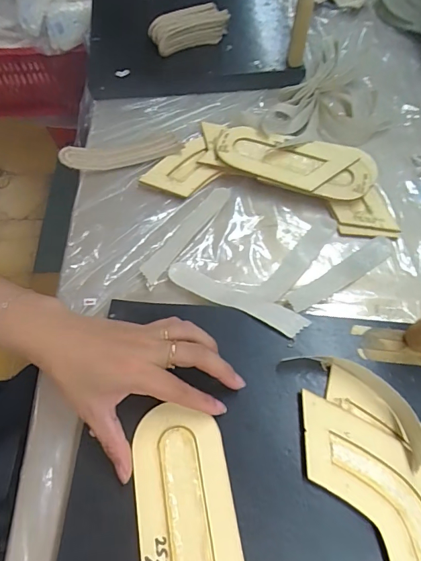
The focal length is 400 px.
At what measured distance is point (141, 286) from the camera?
1.330ft

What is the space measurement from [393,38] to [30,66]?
2.515ft

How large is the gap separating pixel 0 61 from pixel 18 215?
1.813ft

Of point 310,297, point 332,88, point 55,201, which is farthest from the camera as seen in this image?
point 55,201

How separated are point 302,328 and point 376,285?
4.03 inches

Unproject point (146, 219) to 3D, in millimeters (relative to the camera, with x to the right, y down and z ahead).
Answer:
(-71, -69, 448)

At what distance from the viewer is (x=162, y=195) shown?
0.462 metres

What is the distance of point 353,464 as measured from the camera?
314 mm

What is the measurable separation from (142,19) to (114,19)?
3.00 inches

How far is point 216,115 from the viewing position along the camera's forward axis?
525mm

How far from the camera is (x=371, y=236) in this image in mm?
439

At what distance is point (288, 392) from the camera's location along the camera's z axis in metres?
0.347

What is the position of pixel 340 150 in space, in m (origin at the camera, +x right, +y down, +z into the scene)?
(0.155, -0.155, 0.472)

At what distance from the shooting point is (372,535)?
29.5 centimetres

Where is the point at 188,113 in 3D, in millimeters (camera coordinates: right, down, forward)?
(-29, -222, 524)

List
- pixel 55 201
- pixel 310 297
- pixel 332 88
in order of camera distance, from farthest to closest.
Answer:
pixel 55 201, pixel 332 88, pixel 310 297

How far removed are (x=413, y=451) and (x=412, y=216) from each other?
26.0 centimetres

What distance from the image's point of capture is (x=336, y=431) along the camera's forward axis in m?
0.324

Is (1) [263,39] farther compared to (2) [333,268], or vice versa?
(1) [263,39]

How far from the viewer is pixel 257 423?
33.4cm

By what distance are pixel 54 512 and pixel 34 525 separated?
0.016m

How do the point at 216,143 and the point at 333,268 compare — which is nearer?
the point at 333,268

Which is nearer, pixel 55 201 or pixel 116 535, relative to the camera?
pixel 116 535
